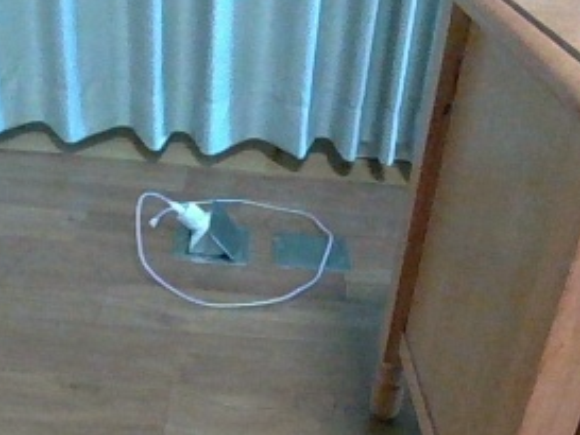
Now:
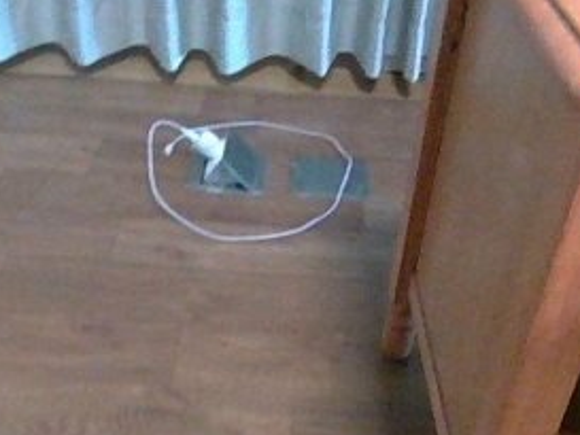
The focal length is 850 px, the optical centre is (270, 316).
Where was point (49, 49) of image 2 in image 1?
[36, 128]
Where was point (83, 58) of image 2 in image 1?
[70, 136]
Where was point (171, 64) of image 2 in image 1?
[155, 144]
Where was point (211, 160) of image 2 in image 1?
[196, 231]
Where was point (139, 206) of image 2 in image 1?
[125, 274]
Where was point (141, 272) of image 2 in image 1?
[128, 334]
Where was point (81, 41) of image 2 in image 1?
[68, 120]
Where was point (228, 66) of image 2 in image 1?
[210, 148]
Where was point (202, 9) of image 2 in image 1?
[187, 93]
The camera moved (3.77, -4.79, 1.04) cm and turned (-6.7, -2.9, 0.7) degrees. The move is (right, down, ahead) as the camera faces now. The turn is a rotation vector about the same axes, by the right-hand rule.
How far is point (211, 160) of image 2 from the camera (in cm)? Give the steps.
Same point in image 1: (196, 231)
Lens distortion: small
With the camera's turn undone = (196, 231) rotated by (6.7, 2.9, -0.7) degrees = (237, 130)
Disparity in y = 130 − 160 = -30 px
Pixels from centre = 130 − 316 = -186 px
Depth = (focal length × move down − pixels from centre × move ahead) / disparity = (850 × (-4.79) − (-186) × 1.04) / (-30) = (-4071.5 − (-193.44)) / (-30) = -3878.06 / (-30) = 129.3 cm
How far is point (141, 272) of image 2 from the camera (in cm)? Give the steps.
Same point in image 1: (128, 334)
Lens distortion: small
With the camera's turn undone = (128, 334) rotated by (6.7, 2.9, -0.7) degrees = (171, 236)
Disparity in y = 236 − 272 = -36 px
Pixels from centre = 236 − 316 = -80 px
Depth = (focal length × move down − pixels from centre × move ahead) / disparity = (850 × (-4.79) − (-80) × 1.04) / (-36) = (-4071.5 − (-83.2)) / (-36) = -3988.3 / (-36) = 110.8 cm
